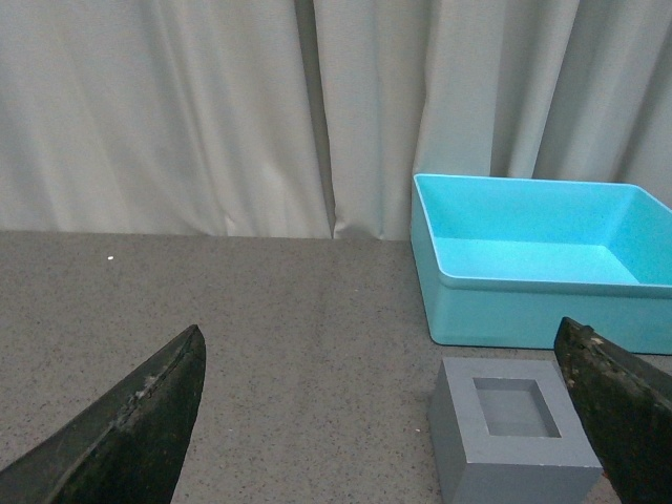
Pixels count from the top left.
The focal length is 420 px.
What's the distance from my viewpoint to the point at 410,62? Depth: 0.520 m.
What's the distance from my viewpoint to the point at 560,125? Depth: 0.573 m.
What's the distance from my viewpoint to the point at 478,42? Depth: 0.491 m.
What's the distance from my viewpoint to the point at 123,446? Depth: 0.066 m.
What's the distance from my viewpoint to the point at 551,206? Depth: 0.611 m.
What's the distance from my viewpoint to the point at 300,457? Depth: 0.351 m.
